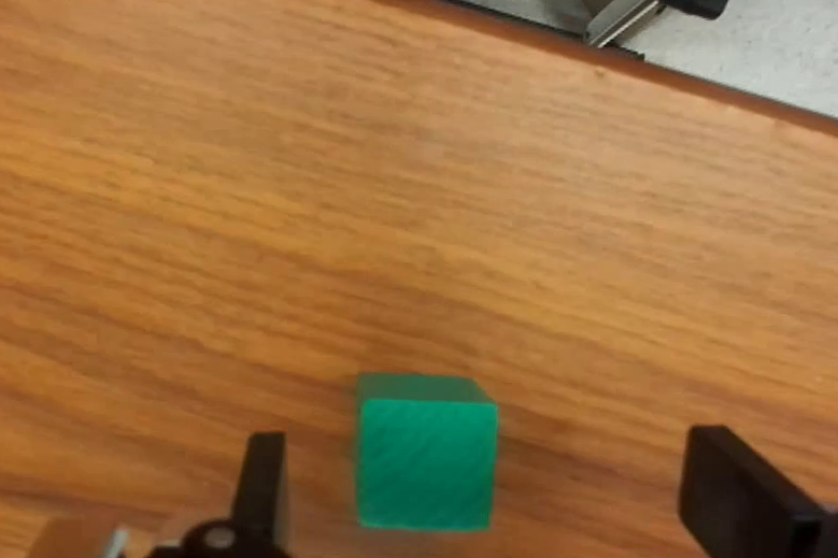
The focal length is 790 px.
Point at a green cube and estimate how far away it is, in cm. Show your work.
Pixel: (426, 415)
Opposite edges: (356, 449), (494, 455)
Size in the image = √((494 − 356)² + (455 − 449)²) = 138 px
Physical size ≈ 3.0 cm
Depth = focal length × physical size ÷ size in the image = 790 × 3.0 ÷ 138 = 17.2 cm
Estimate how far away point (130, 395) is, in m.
0.203
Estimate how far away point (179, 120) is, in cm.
18.9
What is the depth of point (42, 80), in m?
0.187
